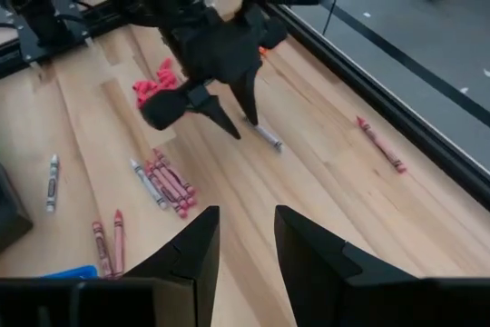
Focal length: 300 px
- Should a planner that only sees the right half of the picture be able to grasp the magenta crayon near x=162, y=158?
- no
- Which side border of the image, left or right, has less space between it and the grey crayon near x=152, y=191?
- left
- To move the magenta crayon near x=162, y=158 to the centre of the picture, should it be slid left or right?
- right
